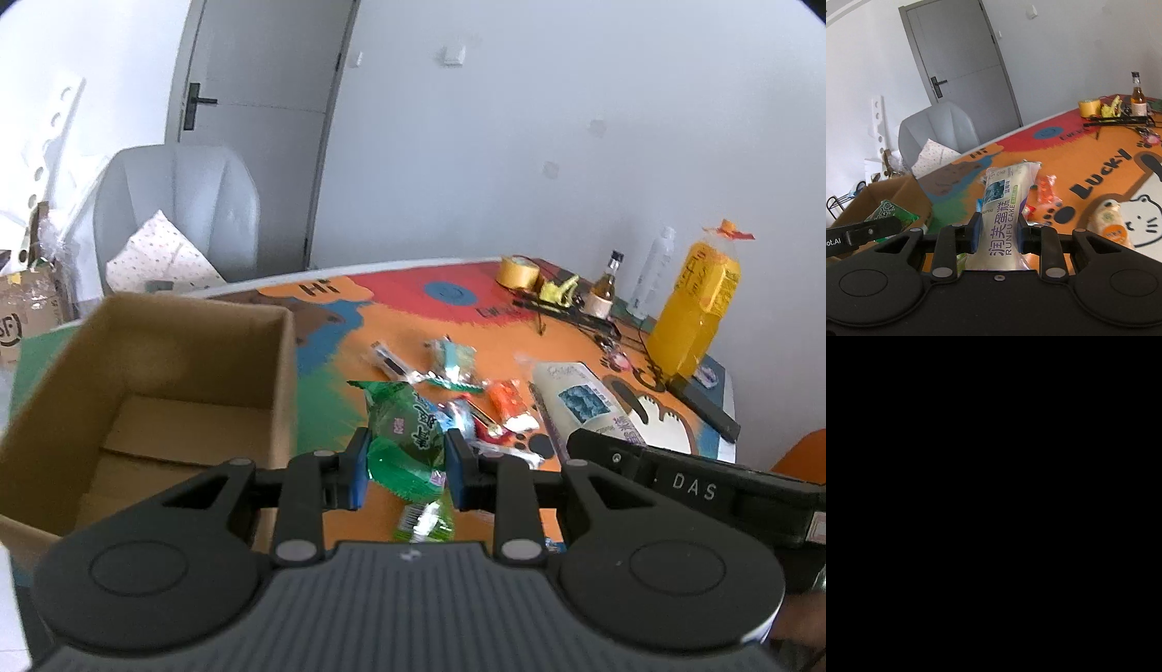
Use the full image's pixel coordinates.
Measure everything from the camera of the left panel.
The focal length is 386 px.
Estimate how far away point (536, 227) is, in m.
1.147
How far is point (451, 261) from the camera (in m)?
0.832
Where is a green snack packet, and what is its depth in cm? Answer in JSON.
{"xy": [409, 434], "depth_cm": 14.7}
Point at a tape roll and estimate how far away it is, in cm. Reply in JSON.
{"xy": [518, 272], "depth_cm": 74.5}
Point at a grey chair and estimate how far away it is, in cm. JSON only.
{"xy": [175, 206], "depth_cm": 89.4}
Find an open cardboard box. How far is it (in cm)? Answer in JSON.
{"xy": [197, 351], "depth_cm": 28.0}
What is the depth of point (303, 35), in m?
1.459
